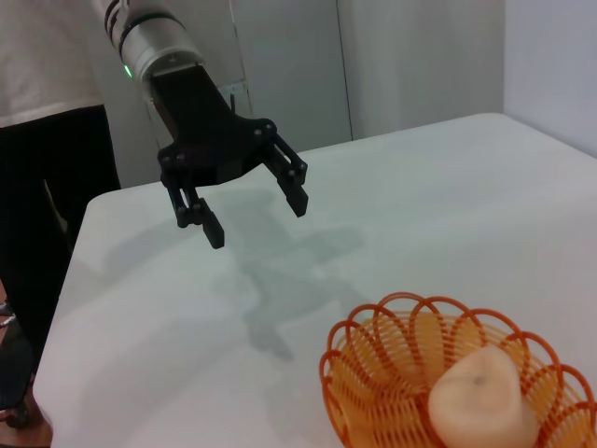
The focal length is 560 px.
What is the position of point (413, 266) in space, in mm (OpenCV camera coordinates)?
(99, 37, 516)

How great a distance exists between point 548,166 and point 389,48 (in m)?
0.946

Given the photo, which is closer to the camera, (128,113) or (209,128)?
(209,128)

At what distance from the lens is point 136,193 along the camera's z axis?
2.421ft

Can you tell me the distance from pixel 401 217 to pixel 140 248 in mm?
281

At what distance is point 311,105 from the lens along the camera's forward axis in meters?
2.139

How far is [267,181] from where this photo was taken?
724 mm

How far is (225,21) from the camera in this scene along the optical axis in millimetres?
2012

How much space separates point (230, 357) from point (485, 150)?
1.516 feet

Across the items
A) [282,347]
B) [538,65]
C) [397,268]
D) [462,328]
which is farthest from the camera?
[538,65]

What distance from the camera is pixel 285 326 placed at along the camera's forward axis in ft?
1.512

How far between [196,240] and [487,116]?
488mm

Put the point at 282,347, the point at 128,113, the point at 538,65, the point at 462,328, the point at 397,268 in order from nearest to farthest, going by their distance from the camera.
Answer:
1. the point at 462,328
2. the point at 282,347
3. the point at 397,268
4. the point at 538,65
5. the point at 128,113

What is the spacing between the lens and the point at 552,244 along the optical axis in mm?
524

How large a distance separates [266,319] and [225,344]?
4.1 cm

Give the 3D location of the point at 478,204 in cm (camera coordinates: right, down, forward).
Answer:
(18.6, -2.2, 60.7)

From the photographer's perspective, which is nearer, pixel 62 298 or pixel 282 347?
pixel 282 347

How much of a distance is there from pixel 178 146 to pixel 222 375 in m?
0.170

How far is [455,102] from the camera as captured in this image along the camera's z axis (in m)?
1.210

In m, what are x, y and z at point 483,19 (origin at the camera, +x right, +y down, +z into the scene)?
(0.319, -0.368, 1.017)

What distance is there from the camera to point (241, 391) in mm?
402

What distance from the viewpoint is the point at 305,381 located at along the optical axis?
1.323 ft

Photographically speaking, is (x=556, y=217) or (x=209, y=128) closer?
(x=209, y=128)
